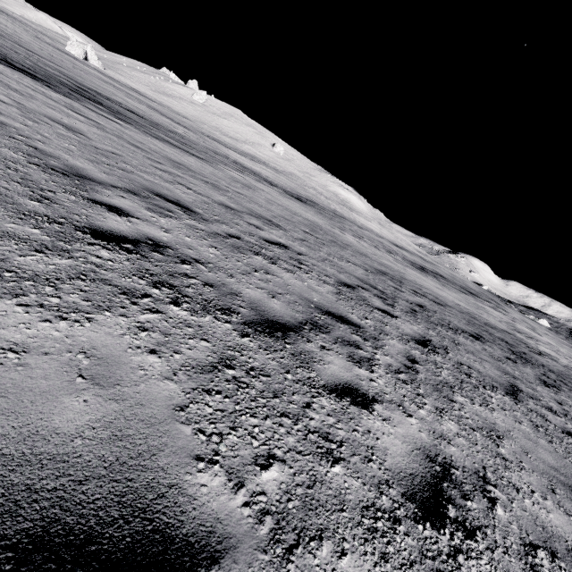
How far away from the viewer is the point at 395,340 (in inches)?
210

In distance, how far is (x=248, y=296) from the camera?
12.7ft

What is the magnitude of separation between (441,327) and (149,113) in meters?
32.9

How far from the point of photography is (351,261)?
10.8 m

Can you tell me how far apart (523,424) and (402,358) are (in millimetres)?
2368

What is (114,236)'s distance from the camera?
3.48m

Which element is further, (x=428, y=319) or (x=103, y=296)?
(x=428, y=319)

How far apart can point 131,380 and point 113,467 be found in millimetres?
574

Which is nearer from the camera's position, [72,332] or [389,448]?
[72,332]

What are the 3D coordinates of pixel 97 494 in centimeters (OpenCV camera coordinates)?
(-86, 95, 130)

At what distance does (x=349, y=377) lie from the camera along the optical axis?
130 inches

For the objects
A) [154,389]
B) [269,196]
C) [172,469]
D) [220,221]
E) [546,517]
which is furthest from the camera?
[269,196]

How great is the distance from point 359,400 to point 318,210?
26673 millimetres

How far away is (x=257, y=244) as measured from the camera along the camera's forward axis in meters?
6.40

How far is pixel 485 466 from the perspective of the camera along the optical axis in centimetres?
311

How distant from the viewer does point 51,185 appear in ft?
12.6

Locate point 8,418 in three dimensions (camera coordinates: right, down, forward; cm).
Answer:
(-135, 64, 139)

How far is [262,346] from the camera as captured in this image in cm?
299

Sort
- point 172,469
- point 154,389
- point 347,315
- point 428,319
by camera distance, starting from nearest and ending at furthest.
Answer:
point 172,469 → point 154,389 → point 347,315 → point 428,319

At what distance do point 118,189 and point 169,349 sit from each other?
400cm

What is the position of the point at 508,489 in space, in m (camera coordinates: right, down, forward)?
(2.28, 2.09, 2.94)

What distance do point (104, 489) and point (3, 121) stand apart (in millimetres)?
6855

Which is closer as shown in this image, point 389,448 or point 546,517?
point 389,448
